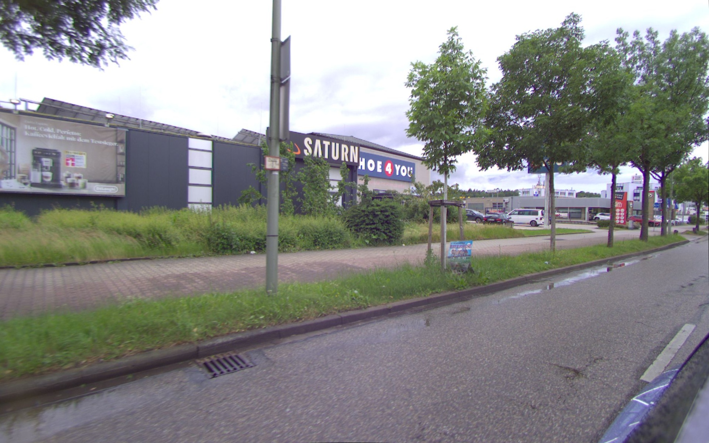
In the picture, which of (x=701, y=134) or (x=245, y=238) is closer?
(x=245, y=238)

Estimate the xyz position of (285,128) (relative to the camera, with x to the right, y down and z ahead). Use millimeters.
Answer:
(-983, -1304, 5607)

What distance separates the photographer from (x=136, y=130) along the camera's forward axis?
61.7 feet

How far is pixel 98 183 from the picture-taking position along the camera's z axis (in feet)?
57.3

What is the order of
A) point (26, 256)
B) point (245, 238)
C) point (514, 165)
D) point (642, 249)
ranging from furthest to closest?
point (642, 249), point (514, 165), point (245, 238), point (26, 256)

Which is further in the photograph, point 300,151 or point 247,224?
point 300,151

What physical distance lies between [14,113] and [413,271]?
18073mm

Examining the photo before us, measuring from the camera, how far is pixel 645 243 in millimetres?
19418

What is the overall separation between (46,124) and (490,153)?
18.8 meters

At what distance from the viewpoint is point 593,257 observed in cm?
1310

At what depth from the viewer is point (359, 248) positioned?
13497mm

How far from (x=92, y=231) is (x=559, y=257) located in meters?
13.6

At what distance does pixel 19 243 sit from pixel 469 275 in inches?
403

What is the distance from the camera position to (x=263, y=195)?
23541 mm

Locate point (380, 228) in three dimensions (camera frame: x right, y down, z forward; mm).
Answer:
(1270, 463, 15302)

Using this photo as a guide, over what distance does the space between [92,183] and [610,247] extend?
2374 centimetres

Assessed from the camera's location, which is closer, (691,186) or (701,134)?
(701,134)

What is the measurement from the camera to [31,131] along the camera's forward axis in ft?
51.9

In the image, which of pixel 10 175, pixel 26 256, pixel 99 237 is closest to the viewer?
pixel 26 256

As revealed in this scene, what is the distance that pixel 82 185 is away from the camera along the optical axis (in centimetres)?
1705

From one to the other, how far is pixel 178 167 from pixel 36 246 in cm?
1231

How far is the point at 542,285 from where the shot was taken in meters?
8.40

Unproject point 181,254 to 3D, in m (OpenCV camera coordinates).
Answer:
(-4.66, 0.98, 10.12)
